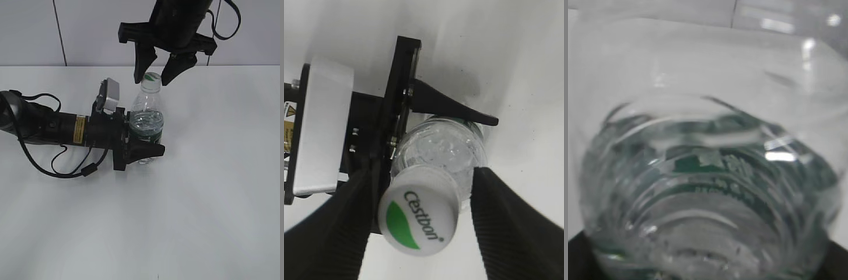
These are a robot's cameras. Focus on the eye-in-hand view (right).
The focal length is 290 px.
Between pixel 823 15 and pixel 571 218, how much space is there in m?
0.674

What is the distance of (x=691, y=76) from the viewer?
1.229 feet

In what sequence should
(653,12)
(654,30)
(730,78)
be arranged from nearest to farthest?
(730,78)
(654,30)
(653,12)

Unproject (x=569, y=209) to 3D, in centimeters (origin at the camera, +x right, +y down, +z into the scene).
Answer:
(-8.5, 4.2, 17.3)

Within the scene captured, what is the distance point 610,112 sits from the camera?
0.271 m

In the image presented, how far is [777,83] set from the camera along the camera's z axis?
1.288 feet

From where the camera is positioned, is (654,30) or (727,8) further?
(727,8)

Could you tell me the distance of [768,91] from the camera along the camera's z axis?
1.195 ft

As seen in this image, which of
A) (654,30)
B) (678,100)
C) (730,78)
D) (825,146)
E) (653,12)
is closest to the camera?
(825,146)

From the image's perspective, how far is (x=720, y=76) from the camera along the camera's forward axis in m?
0.388

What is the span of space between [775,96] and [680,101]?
0.401ft

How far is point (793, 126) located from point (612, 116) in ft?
0.587

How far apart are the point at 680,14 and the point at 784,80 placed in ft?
1.114

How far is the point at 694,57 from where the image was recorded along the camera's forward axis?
0.440 metres

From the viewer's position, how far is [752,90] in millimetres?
363

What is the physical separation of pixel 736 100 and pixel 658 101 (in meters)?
0.091

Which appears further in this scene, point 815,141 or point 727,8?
point 727,8

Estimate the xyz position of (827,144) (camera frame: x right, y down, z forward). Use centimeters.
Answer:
(11.0, 0.4, 27.5)

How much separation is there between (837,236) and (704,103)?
18.1 centimetres

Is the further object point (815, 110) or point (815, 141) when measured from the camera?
point (815, 110)

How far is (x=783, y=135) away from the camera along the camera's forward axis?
28.0 cm

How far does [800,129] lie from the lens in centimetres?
29.4

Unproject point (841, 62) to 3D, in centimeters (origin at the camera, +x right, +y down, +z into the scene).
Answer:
(23.4, -13.7, 51.9)
